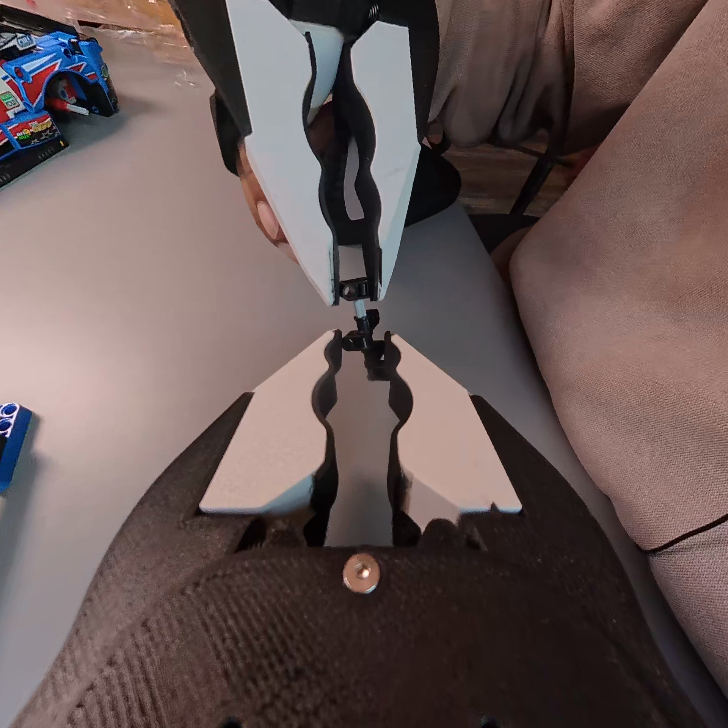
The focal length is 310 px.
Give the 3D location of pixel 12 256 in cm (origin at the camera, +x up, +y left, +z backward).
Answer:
(6.9, 22.5, -19.5)

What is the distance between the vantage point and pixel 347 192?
162mm

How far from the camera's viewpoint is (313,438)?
0.261ft

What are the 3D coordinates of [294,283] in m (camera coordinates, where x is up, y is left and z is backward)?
(0.059, 0.050, -0.222)

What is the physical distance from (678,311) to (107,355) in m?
0.29

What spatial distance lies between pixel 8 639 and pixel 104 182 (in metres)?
0.29

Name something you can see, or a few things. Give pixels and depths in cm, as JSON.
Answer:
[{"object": "grey table", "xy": [118, 276], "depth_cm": 20.1}, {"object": "small black connector assembly", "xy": [364, 347], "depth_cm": 13.9}, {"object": "grey axle", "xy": [358, 308], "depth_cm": 13.4}]

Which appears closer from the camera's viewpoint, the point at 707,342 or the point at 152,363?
the point at 707,342

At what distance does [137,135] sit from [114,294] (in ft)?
0.65

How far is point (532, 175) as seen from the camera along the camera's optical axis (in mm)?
627

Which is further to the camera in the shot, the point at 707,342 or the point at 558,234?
the point at 558,234

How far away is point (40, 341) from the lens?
0.17 m

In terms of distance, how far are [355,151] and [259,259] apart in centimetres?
11.4

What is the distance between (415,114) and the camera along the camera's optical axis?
122 millimetres

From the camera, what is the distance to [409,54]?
0.12 m

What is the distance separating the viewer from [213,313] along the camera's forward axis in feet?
0.65

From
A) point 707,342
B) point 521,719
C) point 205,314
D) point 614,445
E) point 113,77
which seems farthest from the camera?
point 113,77

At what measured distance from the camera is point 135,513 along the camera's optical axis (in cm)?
6.2
